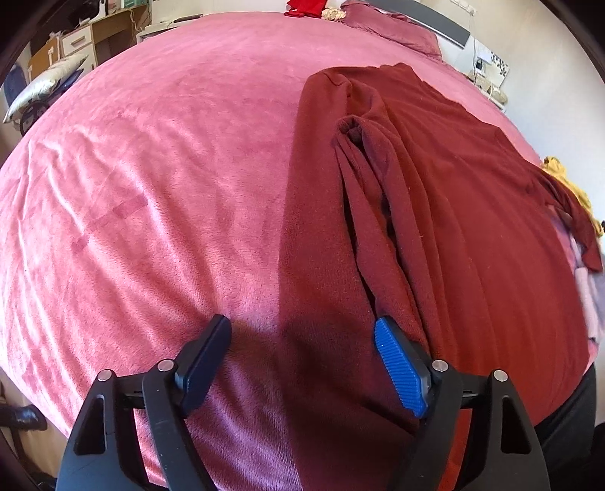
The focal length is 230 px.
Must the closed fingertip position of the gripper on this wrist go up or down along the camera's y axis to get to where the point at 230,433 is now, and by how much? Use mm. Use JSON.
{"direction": "down", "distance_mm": 53}

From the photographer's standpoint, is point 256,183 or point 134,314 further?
point 256,183

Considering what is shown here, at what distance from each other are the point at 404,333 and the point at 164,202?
0.16 m

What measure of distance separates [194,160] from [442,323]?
0.20 m

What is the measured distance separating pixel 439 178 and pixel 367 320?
0.506 feet

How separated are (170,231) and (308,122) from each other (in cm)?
13.7

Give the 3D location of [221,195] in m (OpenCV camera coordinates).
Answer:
(-0.051, -0.037, 0.135)

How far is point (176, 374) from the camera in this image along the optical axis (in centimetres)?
6.4

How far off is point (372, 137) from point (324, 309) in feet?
0.40

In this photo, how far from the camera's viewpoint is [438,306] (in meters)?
0.12

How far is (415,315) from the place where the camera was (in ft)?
0.37

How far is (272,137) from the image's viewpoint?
0.17 m

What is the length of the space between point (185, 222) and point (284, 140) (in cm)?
10.0

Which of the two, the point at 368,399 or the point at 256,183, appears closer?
the point at 368,399

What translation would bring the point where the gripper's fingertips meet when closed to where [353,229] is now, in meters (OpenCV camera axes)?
(0.030, -0.051, 0.007)

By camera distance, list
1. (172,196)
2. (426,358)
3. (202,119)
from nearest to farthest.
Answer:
(426,358) → (172,196) → (202,119)

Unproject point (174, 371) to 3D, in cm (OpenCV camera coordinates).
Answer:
(-4.5, 4.0, 6.5)

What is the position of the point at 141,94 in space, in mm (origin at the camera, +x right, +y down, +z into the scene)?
(-193, -192, 175)

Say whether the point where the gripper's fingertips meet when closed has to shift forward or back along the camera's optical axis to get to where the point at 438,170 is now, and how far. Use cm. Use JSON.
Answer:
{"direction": "forward", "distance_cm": 5.2}

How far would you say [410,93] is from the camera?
24.5cm

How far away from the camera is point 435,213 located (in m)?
0.16

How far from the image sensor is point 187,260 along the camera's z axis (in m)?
0.12

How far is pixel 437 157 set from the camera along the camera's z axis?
19.3 cm

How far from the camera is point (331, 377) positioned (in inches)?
4.12

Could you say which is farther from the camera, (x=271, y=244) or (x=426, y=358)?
(x=271, y=244)

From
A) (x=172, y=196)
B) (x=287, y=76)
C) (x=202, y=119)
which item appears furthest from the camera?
(x=287, y=76)

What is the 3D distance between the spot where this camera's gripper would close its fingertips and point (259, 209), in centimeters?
6.8
